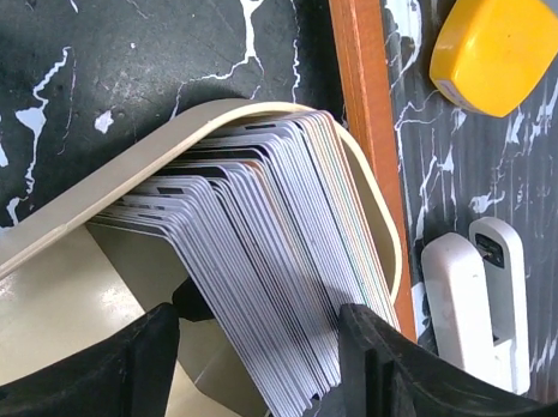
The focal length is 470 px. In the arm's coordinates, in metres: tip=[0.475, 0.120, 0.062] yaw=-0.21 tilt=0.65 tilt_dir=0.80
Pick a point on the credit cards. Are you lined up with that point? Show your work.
Credit cards: pixel (259, 277)
Where the gripper would land if lowered straight down: (258, 310)
Error right in the picture ≈ -0.005 m
Error up in the picture ≈ 0.016 m
Picture right, in the arm's axes = (cos(yaw), sin(yaw)) = (cos(-0.21), sin(-0.21)) = (0.978, -0.208)
Picture up, in the arm's axes = (-sin(yaw), cos(yaw)) = (0.208, 0.978)
Move = error right × picture right + error up × picture up = -0.005 × (0.978, -0.208) + 0.016 × (0.208, 0.978) = (-0.002, 0.017) m
Target = tip + move = (0.475, 0.120) + (-0.002, 0.017) = (0.473, 0.137) m
Distance to move = √((-0.002)² + 0.017²) = 0.017 m
Lined up (within 0.02 m)? 0.017 < 0.02, so yes
